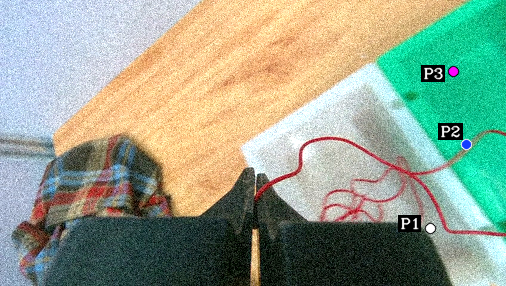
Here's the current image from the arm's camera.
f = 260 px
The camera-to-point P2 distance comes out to 211 mm.
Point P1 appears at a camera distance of 215 mm.
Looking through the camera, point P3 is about 220 mm away.
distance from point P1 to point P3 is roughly 136 mm
